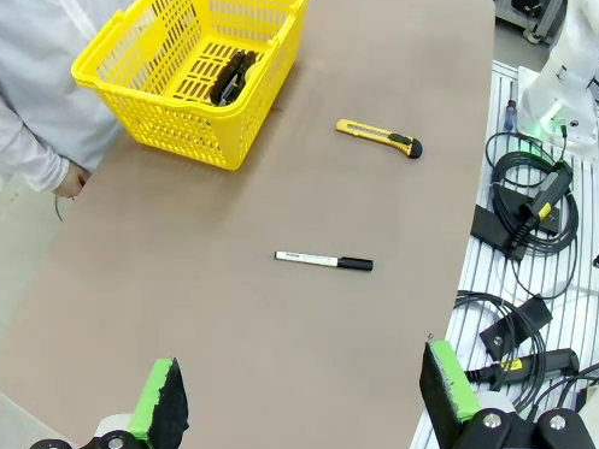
**Question:** Compute the depth of the point at column 436, row 16 in camera coordinates.
**Answer:** It's 851 mm away.

**Question:** Measure the point at column 420, row 234 to the point at column 418, row 22, straight line.
**Answer:** Roughly 495 mm in a straight line.

**Question:** Find the distance between the point at column 500, row 54 and the camera.
**Answer:** Looks like 2030 mm.

**Question:** Which lies at a shorter distance from the camera: the point at column 420, row 234 or the point at column 477, row 261?
**Answer:** Going with the point at column 420, row 234.

**Question:** Farther one, the point at column 230, row 240 or the point at column 418, row 22?
**Answer:** I think the point at column 418, row 22.

**Question:** In this image, is the point at column 322, row 344 over 1000 mm away from the camera? True or false?
**Answer:** False

